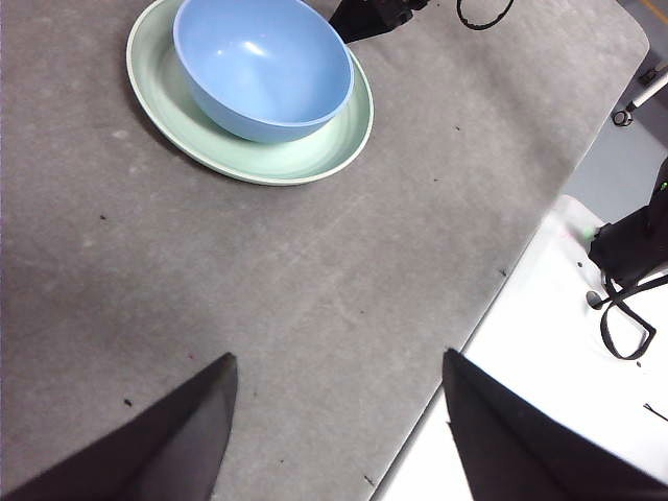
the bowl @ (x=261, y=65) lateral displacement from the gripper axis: 0.071 meters left.
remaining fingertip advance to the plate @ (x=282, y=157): 0.285 meters.
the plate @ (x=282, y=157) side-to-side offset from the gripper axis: 0.050 meters left.
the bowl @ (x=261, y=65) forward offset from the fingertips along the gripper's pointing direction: 0.342 meters.
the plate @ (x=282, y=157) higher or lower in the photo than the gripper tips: Higher.
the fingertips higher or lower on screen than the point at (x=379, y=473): Higher.
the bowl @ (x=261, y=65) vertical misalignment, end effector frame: 0.078 meters up.
